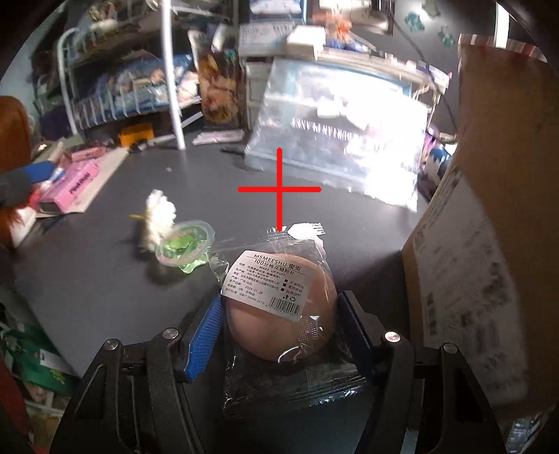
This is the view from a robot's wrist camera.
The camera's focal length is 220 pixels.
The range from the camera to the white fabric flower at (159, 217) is 15cm.
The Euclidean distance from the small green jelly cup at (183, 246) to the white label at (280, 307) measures 9cm.
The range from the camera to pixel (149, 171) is 26cm.
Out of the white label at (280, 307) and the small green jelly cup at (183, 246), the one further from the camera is the small green jelly cup.
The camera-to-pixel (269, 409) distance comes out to 9cm.
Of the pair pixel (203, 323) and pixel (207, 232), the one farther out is pixel (207, 232).
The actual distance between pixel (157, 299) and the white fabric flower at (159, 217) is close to 6cm.
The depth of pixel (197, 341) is 8cm.
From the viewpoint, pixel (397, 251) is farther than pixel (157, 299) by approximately 4cm.
